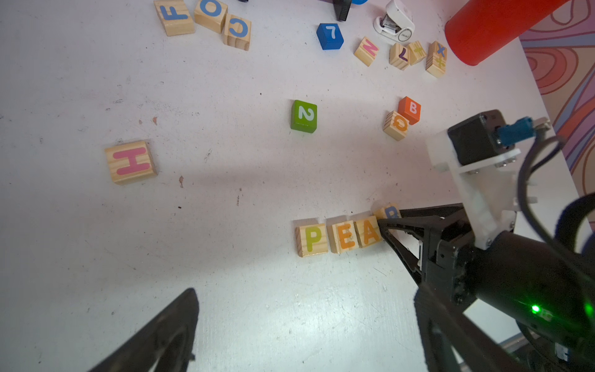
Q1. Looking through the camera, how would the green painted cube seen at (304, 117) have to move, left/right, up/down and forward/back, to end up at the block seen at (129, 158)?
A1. 0.155 m to the left, 0.054 m down, 0.068 m back

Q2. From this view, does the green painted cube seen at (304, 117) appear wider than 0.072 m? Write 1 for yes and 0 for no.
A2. 0

